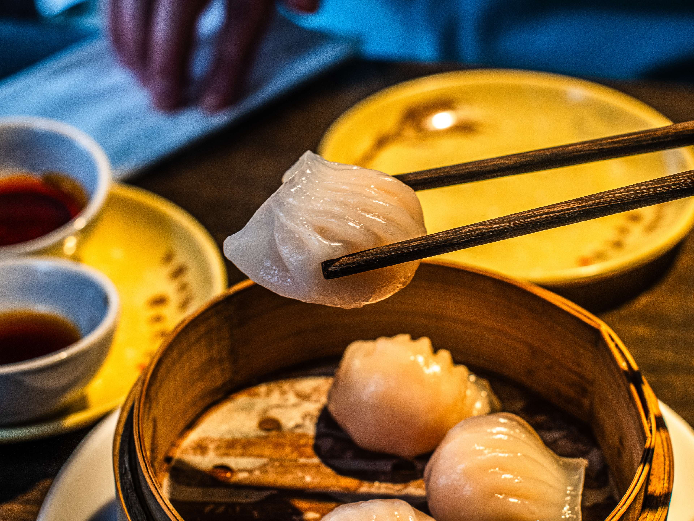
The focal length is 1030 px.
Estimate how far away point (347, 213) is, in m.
0.265
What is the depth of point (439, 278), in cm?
32.1
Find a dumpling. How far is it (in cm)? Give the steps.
Pixel: (328, 233)
Edges: (225, 255), (421, 210)
Span in pixels = √((421 − 225)² + (255 − 210)²) = 201 px
True span ≈ 5.2 cm
Depth = focal length × true span ÷ span in pixels = 1030 × 5.2 ÷ 201 = 26.6 cm
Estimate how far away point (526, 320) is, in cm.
31.3
